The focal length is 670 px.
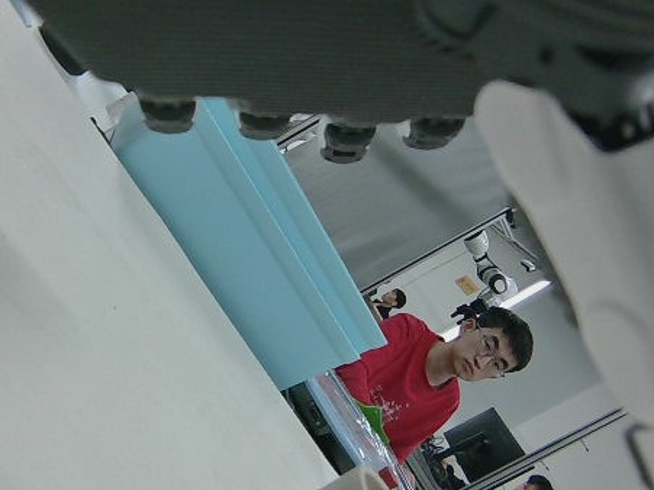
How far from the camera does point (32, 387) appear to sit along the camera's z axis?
0.258 metres

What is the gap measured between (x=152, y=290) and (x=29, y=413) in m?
0.220

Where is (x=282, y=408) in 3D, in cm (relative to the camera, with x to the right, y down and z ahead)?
(-4.3, 15.7, 63.8)

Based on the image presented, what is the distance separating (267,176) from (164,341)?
0.289 m

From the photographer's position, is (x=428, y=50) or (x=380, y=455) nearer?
(x=428, y=50)

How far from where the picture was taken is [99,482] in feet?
0.876

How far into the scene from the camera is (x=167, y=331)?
1.472ft

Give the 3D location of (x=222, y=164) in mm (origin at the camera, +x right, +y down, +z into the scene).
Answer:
(-92, -71, 590)

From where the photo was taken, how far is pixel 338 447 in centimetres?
80.4

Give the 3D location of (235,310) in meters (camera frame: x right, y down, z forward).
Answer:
(-0.089, 0.064, 0.643)

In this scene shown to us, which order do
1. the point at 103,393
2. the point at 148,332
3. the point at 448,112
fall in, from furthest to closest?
1. the point at 148,332
2. the point at 103,393
3. the point at 448,112

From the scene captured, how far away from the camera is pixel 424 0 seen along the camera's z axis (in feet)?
0.246

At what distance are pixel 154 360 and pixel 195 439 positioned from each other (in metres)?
0.054

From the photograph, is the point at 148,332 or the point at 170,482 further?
the point at 148,332

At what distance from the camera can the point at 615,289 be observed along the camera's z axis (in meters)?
0.076

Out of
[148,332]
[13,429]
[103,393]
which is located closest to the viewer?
[13,429]

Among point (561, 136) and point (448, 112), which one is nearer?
point (561, 136)

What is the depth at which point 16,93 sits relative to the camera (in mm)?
418

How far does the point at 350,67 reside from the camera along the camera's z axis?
0.087 meters

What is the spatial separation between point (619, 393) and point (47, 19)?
82 mm

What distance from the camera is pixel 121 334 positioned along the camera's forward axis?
371 millimetres

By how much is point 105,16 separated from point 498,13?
0.045 m
